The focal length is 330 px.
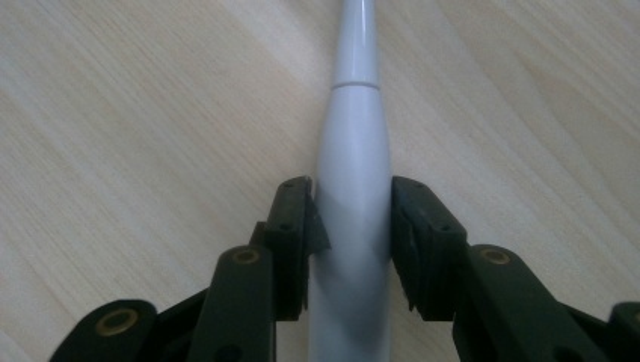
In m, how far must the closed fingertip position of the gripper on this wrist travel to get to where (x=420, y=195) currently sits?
0.031

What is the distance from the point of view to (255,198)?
0.398ft

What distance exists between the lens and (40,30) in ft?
0.411

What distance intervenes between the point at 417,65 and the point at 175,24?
93 millimetres

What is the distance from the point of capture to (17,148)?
0.407ft

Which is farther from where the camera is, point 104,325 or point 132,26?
point 132,26

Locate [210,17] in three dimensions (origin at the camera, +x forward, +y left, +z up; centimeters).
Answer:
(12.4, 4.1, 6.2)

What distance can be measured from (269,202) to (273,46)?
0.059 m

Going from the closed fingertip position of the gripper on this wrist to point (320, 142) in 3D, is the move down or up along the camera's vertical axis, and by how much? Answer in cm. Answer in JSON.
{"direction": "up", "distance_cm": 1.7}

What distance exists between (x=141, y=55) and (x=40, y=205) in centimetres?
6.9

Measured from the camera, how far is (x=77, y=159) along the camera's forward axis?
0.123 m

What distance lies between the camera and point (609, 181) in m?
0.119

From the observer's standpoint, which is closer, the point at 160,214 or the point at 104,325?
the point at 104,325

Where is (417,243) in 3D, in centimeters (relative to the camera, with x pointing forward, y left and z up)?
(7.7, -2.3, -1.5)

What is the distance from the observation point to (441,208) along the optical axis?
80 millimetres

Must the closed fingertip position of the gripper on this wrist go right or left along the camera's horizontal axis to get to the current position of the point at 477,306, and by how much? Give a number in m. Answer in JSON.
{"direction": "right", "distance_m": 0.020}

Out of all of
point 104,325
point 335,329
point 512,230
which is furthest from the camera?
point 512,230

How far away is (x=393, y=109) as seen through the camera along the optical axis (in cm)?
12.2

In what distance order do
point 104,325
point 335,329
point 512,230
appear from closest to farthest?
point 104,325
point 335,329
point 512,230

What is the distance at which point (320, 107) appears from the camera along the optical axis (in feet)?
0.401

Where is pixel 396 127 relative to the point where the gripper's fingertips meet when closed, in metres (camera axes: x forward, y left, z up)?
(0.009, -0.020, 0.026)

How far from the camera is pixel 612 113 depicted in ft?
0.393

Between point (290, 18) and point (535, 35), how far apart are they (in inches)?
3.61

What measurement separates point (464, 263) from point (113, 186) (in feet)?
0.398

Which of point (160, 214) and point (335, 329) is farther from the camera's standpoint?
point (160, 214)

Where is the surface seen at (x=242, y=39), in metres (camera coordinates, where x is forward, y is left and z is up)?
(0.124, 0.029, 0.053)
